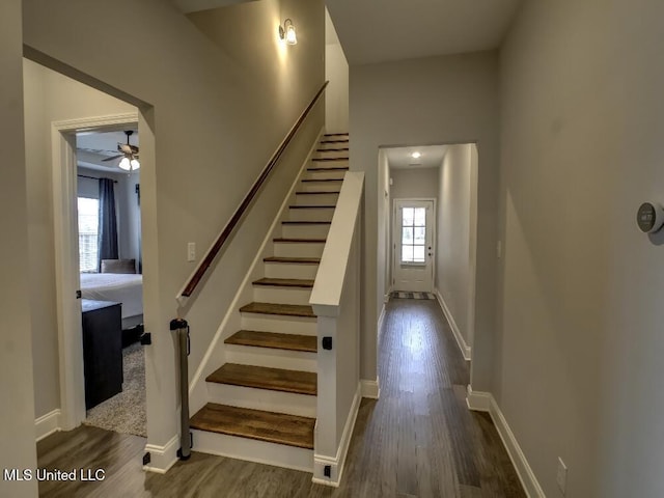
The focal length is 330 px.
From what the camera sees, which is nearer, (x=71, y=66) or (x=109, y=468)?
(x=71, y=66)

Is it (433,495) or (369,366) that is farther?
(369,366)

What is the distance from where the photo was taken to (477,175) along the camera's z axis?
2494 millimetres

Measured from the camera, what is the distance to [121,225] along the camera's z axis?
737 centimetres

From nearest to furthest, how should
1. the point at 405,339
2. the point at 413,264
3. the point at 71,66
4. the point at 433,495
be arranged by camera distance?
the point at 71,66, the point at 433,495, the point at 405,339, the point at 413,264

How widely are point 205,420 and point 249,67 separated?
277 centimetres

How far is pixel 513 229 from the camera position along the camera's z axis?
81.6 inches

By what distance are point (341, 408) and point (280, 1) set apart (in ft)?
13.0

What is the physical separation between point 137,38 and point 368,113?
1612mm

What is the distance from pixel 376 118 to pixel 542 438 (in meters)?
2.31

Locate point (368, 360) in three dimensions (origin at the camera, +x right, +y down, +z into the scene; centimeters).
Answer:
(31, 93, 278)

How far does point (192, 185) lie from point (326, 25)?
5378 millimetres

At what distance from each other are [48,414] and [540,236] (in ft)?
10.8

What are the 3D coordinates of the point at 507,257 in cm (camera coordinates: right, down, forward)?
(115, 6, 217)

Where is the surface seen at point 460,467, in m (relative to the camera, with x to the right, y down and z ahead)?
(0.75, 1.27, 1.94)

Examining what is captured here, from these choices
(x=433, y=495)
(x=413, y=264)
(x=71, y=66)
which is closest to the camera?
(x=71, y=66)

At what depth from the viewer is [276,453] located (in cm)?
194

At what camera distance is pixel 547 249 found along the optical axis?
156 centimetres

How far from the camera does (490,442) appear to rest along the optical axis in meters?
2.17

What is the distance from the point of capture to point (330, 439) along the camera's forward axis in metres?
1.79

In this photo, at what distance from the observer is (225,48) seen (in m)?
2.51

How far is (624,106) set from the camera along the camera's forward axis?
102cm

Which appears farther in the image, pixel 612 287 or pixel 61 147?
pixel 61 147
